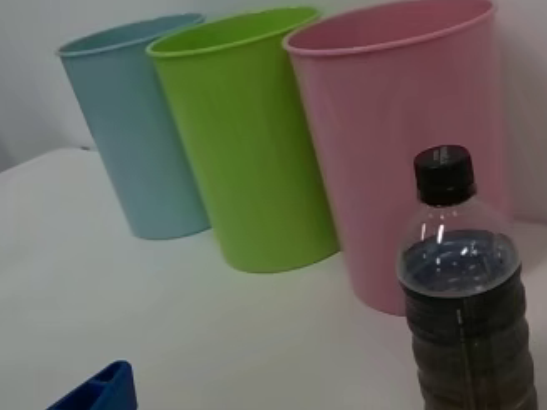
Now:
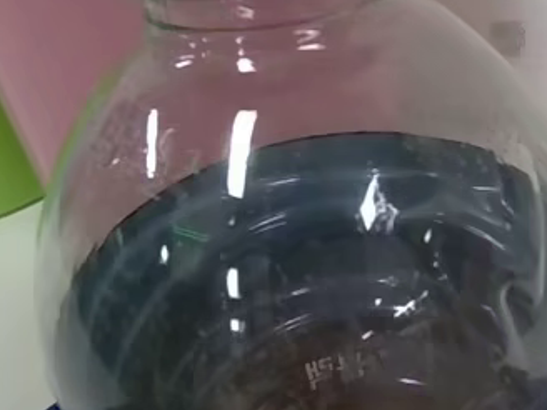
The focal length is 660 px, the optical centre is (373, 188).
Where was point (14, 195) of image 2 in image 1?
[316, 253]
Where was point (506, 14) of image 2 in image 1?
out of view
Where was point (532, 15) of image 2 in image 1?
out of view
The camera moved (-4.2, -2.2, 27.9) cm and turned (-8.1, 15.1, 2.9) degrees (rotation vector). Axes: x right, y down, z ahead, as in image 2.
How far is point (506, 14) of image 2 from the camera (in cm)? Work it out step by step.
Same point in image 1: out of view, so can't triangulate
Depth by eye ≈ 30.3 cm
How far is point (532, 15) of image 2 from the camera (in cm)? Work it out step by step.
Same point in image 1: out of view, so can't triangulate
Depth by eye ≈ 29.9 cm
